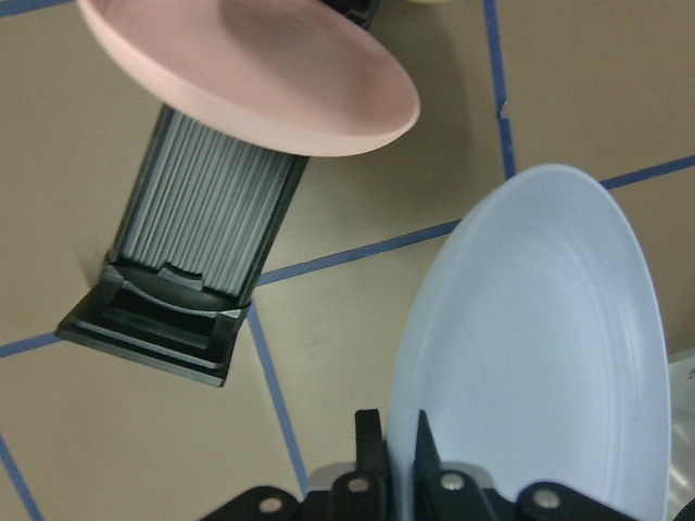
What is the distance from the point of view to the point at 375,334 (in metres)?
0.451

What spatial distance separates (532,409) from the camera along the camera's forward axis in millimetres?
221

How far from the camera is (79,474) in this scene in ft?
1.451

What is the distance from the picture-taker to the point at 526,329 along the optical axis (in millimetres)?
218

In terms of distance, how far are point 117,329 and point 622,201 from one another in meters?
0.433

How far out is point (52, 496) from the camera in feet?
1.457

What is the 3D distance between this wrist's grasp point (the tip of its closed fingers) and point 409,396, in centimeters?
3.1

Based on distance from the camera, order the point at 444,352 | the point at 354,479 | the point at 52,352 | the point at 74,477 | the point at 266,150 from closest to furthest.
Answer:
the point at 354,479 → the point at 444,352 → the point at 266,150 → the point at 52,352 → the point at 74,477

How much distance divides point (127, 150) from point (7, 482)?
30.9cm

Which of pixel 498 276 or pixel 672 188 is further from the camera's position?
pixel 672 188

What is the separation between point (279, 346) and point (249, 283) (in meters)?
0.075

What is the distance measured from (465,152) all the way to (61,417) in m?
0.406

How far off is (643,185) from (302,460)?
0.402 meters

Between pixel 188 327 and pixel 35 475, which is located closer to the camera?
pixel 188 327

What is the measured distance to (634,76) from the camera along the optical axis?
0.422 metres

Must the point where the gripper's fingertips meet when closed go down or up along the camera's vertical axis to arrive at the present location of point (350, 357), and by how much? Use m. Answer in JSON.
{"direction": "down", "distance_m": 0.028}

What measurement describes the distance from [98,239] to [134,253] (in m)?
0.038

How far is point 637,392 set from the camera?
0.256 meters

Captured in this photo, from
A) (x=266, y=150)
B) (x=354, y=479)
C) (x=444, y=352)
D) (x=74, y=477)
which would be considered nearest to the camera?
(x=354, y=479)

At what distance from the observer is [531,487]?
0.110 meters

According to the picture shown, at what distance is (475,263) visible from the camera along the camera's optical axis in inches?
7.80

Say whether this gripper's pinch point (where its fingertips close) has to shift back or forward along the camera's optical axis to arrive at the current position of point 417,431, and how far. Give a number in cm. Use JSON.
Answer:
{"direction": "back", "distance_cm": 1.9}

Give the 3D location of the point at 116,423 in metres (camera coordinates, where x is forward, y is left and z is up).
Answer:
(0.435, 0.202, -0.139)

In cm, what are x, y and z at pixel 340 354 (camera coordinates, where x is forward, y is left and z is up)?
(45.1, 0.9, -8.2)

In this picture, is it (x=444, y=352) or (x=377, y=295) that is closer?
(x=444, y=352)

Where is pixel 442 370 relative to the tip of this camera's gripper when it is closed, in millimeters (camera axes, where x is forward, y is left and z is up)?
(35, -23, 16)

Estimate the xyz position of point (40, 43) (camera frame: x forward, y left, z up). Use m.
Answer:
(0.349, 0.216, 0.153)
